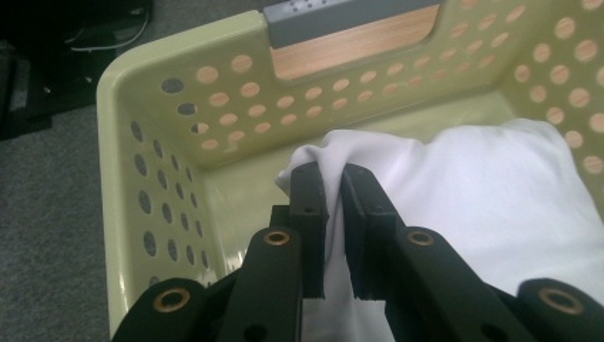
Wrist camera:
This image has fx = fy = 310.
Please tell me the depth of the white garment at [456, 193] as seen from the camera.
1: 25.8 cm 2: 53.5 cm 3: 12.4 cm
Answer: 3: 12.4 cm
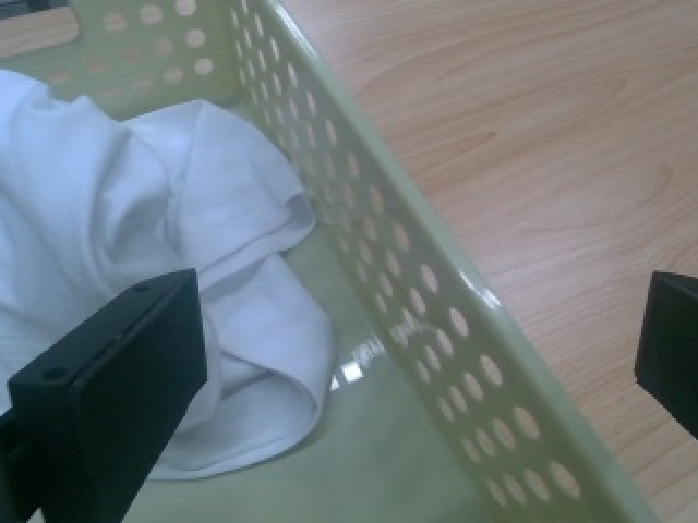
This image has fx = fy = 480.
Please tell me the depth of the crumpled white cloth at [79, 216] as seen from the camera.
1: 6.5 cm 2: 12.2 cm
Answer: 2: 12.2 cm
